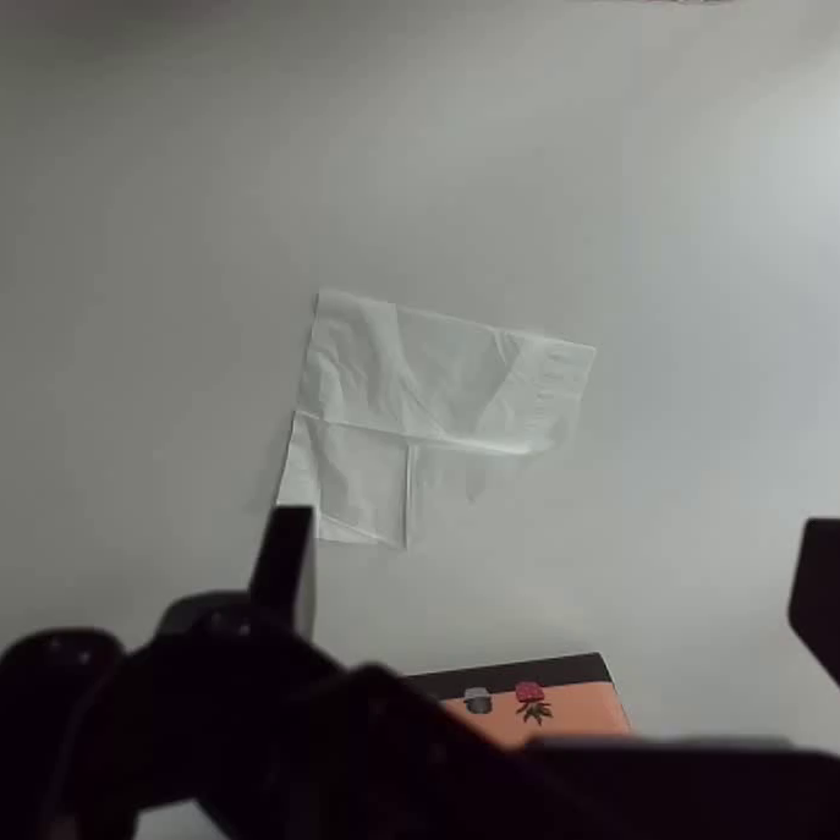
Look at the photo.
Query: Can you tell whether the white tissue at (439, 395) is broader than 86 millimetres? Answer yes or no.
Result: yes
